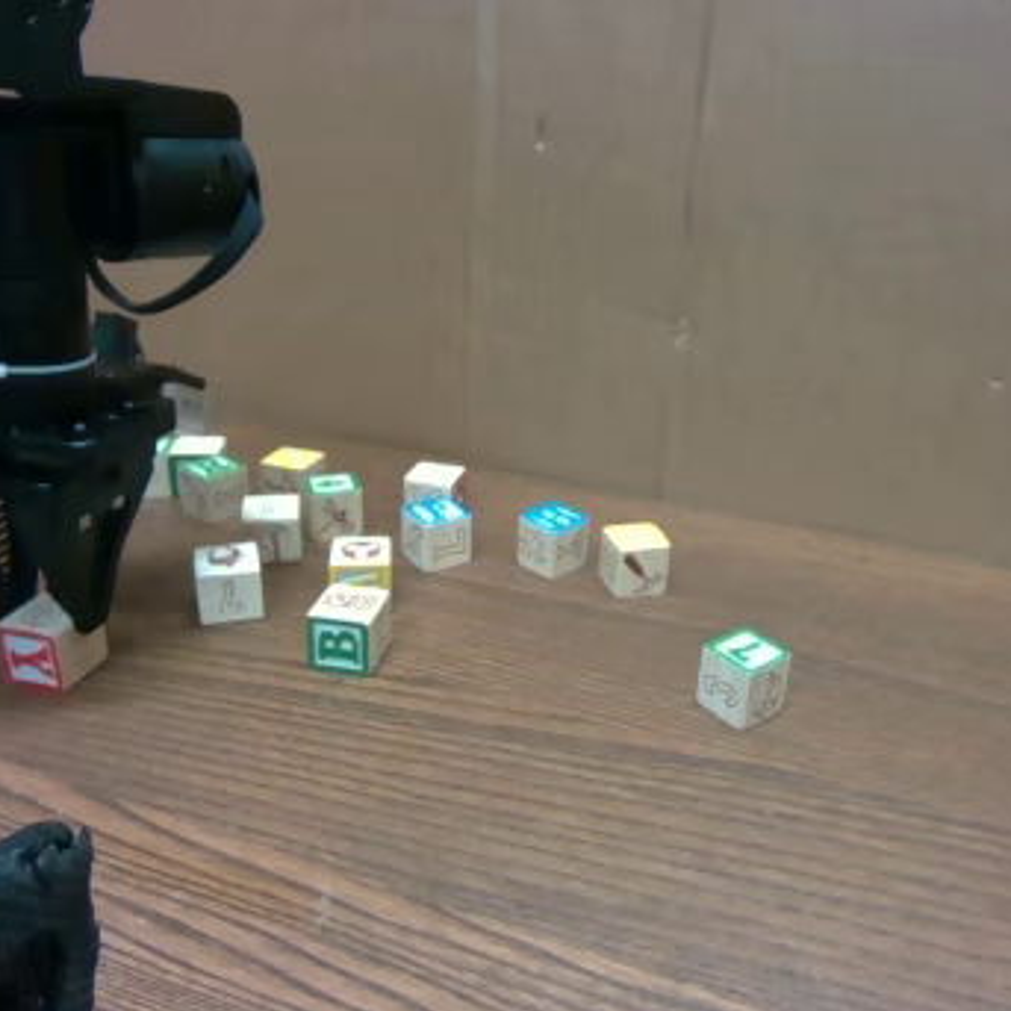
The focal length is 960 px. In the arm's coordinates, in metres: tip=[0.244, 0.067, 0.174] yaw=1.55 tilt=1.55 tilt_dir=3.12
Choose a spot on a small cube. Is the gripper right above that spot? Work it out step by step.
Small cube: at (744, 661)
Spot straight below the gripper: below the picture
Gap right in the picture ~ 0.074 m
Gap up in the picture ~ 0.283 m
Picture right, in the arm's axes = (cos(yaw), sin(yaw)) = (cos(1.55), sin(1.55)) = (0.021, 1.000)
Picture up, in the arm's axes = (-sin(yaw), cos(yaw)) = (-1.000, 0.021)
Move = gap right * picture right + gap up * picture up = 0.074 * (0.021, 1.000) + 0.283 * (-1.000, 0.021) = (-0.281, 0.080) m
Goal = tip + move = (0.244, 0.067) + (-0.281, 0.080) = (-0.037, 0.147) m
Distance to move = sqrt((-0.281)**2 + 0.080**2) = 0.292 m
Lined up (within 0.02 m)? 0.292 >= 0.02, so no
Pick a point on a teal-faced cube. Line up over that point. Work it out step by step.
Teal-faced cube: at (555, 529)
Spot straight below the gripper: below the picture
Gap right in the picture ~ -0.013 m
Gap up in the picture ~ 0.408 m
Picture right, in the arm's axes = (cos(yaw), sin(yaw)) = (cos(1.55), sin(1.55)) = (0.021, 1.000)
Picture up, in the arm's axes = (-sin(yaw), cos(yaw)) = (-1.000, 0.021)
Move = gap right * picture right + gap up * picture up = -0.013 * (0.021, 1.000) + 0.408 * (-1.000, 0.021) = (-0.408, -0.004) m
Goal = tip + move = (0.244, 0.067) + (-0.408, -0.004) = (-0.164, 0.063) m
Distance to move = sqrt((-0.408)**2 + (-0.004)**2) = 0.408 m
Lined up before moving (within 0.02 m)? 0.408 >= 0.02, so no
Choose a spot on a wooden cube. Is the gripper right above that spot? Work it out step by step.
Wooden cube: at (228, 564)
Spot straight below the gripper: below the picture
Gap right in the picture ~ -0.173 m
Gap up in the picture ~ 0.345 m
Picture right, in the arm's axes = (cos(yaw), sin(yaw)) = (cos(1.55), sin(1.55)) = (0.021, 1.000)
Picture up, in the arm's axes = (-sin(yaw), cos(yaw)) = (-1.000, 0.021)
Move = gap right * picture right + gap up * picture up = -0.173 * (0.021, 1.000) + 0.345 * (-1.000, 0.021) = (-0.349, -0.166) m
Goal = tip + move = (0.244, 0.067) + (-0.349, -0.166) = (-0.105, -0.099) m
Distance to move = sqrt((-0.349)**2 + (-0.166)**2) = 0.386 m
Lined up (within 0.02 m)? 0.386 >= 0.02, so no
